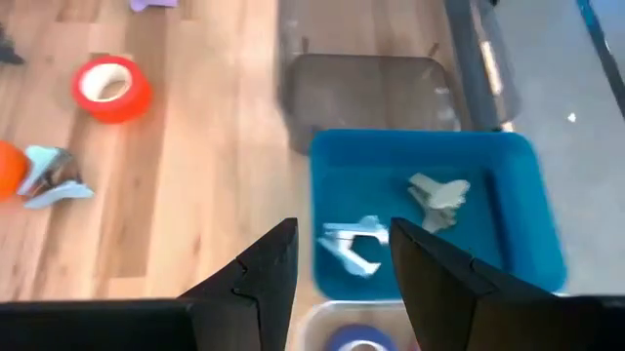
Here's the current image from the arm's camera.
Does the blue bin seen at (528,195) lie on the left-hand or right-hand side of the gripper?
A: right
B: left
A
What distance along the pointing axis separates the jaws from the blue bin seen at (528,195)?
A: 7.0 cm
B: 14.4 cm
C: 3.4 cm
B
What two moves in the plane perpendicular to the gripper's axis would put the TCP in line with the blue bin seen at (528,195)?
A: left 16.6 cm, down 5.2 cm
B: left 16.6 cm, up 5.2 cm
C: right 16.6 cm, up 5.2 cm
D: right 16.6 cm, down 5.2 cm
D
